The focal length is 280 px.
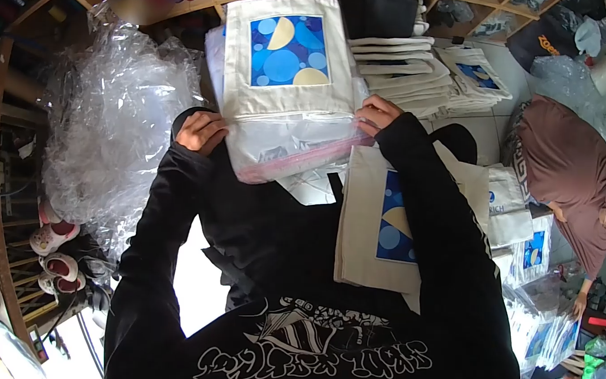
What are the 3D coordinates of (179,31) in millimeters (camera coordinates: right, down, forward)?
(-486, -643, 902)

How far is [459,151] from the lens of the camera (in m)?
0.502

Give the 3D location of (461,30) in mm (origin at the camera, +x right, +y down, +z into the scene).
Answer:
(795, -748, 1009)

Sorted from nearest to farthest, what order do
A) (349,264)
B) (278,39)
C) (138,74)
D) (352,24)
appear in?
(349,264)
(278,39)
(138,74)
(352,24)

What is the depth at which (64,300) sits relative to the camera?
75.0 centimetres

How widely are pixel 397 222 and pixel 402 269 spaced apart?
0.079 meters

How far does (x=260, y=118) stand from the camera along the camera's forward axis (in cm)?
51.1

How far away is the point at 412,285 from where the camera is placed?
42.9 centimetres

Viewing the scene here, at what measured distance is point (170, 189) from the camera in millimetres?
417

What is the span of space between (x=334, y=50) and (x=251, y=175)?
0.983 feet

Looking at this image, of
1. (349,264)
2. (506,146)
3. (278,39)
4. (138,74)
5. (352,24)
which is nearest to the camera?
(349,264)

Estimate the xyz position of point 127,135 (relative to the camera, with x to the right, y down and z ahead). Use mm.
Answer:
(-490, -150, 652)

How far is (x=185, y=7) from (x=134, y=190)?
0.571 m

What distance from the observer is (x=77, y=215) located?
0.656 meters

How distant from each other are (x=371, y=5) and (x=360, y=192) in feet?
1.778

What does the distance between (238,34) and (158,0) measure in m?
0.409

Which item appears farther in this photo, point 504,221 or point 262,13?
point 504,221

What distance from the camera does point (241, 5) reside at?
494 mm

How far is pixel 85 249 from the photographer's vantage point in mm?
786

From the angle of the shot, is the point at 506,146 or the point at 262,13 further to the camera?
the point at 506,146

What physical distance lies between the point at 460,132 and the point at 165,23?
1.155 m

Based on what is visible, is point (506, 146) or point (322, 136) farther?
point (506, 146)

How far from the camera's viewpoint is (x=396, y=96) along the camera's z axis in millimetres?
767
